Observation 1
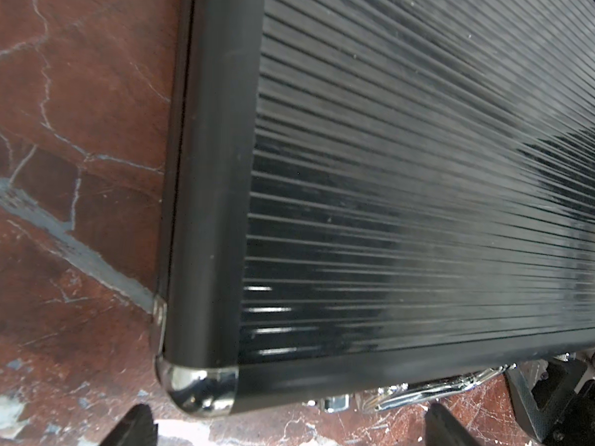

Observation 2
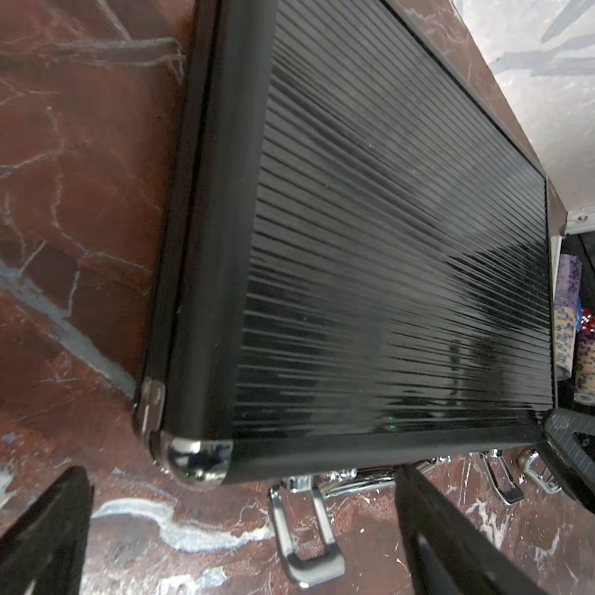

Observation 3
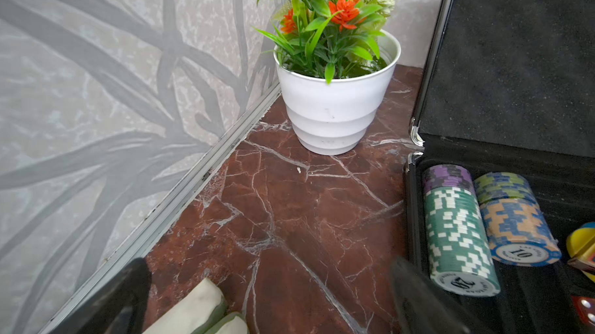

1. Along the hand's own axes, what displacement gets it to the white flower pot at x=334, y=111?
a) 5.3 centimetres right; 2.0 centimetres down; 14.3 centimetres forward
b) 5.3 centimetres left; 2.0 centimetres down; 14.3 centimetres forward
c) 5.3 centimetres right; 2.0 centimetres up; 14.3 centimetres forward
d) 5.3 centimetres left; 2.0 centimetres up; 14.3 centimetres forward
c
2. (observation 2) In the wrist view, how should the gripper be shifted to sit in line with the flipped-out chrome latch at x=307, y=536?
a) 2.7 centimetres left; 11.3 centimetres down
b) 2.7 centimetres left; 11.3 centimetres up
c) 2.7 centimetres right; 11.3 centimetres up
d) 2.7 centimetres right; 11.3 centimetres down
d
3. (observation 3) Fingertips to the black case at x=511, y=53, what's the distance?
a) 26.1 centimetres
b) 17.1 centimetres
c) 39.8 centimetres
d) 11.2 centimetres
a
